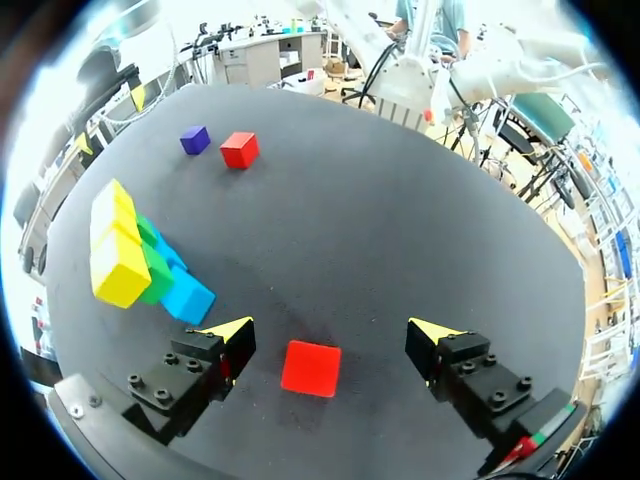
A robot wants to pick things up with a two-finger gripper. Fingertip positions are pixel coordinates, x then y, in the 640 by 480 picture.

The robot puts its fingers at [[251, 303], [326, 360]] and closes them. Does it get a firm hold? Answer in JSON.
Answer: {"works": false, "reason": "finger_hits_object"}

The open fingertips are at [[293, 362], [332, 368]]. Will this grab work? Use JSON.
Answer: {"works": false, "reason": "too_narrow"}

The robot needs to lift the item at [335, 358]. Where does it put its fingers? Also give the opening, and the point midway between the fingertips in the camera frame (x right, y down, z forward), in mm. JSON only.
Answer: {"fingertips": [[273, 358], [352, 371]], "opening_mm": 53, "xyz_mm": [-11, 79, 121]}

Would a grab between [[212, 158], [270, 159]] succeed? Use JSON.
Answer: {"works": true}

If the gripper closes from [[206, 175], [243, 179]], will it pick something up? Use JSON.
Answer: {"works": false, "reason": "misses"}

